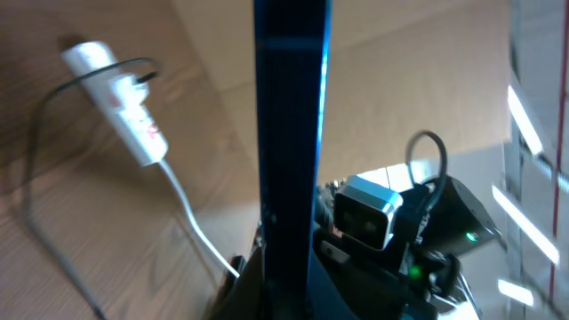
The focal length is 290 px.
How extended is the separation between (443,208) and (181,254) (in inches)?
17.96

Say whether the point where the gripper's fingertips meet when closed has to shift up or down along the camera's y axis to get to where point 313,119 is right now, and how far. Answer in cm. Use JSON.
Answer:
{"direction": "up", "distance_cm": 4.1}

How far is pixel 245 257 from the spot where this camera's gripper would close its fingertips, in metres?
0.724

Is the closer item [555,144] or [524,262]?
[555,144]

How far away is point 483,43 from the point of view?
715 millimetres

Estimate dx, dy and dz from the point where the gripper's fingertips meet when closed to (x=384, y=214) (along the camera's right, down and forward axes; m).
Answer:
(0.066, 0.002, 0.097)

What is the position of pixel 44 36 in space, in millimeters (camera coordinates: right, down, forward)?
(-334, -172, 395)

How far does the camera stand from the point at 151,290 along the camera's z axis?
1.467 ft

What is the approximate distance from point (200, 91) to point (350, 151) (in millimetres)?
492

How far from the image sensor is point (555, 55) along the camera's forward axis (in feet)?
8.728

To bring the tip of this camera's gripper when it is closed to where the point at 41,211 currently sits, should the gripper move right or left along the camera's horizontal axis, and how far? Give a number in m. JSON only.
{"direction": "left", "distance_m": 0.283}

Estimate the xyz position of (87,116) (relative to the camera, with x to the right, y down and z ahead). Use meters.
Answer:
(-0.296, -0.066, 0.425)

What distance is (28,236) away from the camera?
31.1cm

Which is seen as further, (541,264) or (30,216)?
(541,264)

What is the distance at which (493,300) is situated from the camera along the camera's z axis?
4.280 metres

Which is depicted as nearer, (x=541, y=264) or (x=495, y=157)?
(x=495, y=157)

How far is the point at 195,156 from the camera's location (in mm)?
677

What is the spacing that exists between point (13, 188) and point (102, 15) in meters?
0.355

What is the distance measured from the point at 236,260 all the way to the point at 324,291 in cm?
69.0

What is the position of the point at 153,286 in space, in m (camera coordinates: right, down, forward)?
(-0.210, 0.199, 0.453)

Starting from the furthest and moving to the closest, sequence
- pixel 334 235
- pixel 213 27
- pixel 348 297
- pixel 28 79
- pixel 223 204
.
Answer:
pixel 213 27 → pixel 223 204 → pixel 28 79 → pixel 334 235 → pixel 348 297

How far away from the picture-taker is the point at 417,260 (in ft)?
0.893

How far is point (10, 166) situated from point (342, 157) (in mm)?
800

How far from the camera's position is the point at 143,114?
1.656 ft

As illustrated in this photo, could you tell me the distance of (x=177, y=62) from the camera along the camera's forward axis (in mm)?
716

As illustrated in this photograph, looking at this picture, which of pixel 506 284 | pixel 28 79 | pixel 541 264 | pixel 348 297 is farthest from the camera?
pixel 506 284

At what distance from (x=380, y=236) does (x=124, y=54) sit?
55.9 centimetres
